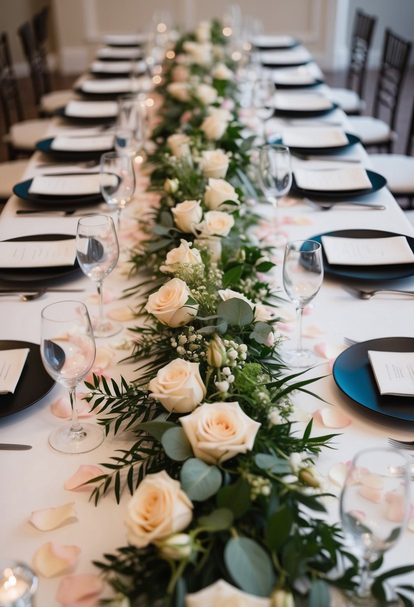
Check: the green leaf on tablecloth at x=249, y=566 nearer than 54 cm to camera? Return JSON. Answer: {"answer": false}
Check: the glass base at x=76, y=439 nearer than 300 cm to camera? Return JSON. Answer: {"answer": true}
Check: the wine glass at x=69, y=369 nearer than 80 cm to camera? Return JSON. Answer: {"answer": false}
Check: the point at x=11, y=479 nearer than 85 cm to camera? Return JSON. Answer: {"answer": false}
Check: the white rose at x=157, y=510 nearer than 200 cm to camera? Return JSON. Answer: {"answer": true}
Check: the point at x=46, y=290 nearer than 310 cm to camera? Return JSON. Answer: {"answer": true}
